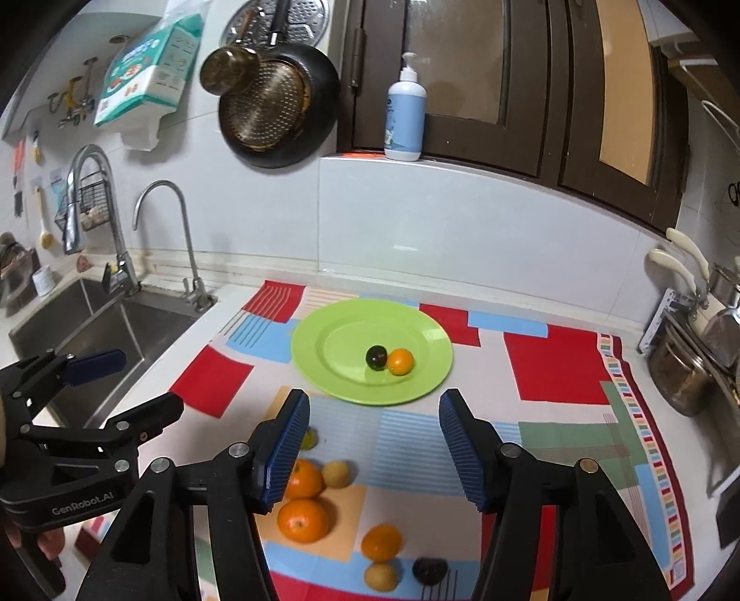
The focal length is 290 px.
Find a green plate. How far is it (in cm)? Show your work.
Location: (333, 333)
Endpoints: (290, 344), (453, 360)
Span in the image = √((453 - 290)² + (360 - 344)²) = 164 px
True span ≈ 21.5 cm
Distance = focal length · true span / span in the image = 290 · 21.5 / 164 = 38.0 cm
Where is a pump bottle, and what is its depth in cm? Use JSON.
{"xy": [406, 116], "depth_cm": 34.1}
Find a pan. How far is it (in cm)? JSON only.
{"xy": [278, 116], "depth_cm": 32.3}
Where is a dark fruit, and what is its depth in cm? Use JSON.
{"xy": [376, 357], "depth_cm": 34.6}
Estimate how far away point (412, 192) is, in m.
0.40
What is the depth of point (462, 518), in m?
0.20
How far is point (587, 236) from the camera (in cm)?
36.8
